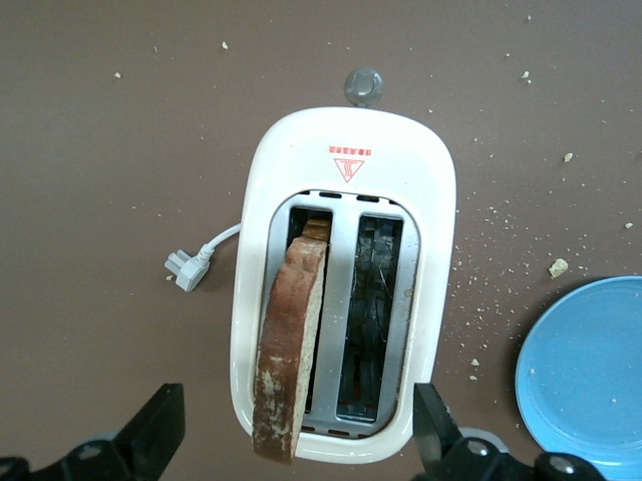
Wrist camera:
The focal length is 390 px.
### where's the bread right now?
in the toaster's left slot, sticking out

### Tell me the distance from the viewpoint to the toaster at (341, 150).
0.220 meters

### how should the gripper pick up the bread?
grip gently by its sides, lift slowly

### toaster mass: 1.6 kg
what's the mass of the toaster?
The toaster's mass is 1.6 kg.

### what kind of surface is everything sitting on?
A plain brown surface scattered with crumbs.

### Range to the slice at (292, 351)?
0.164 meters

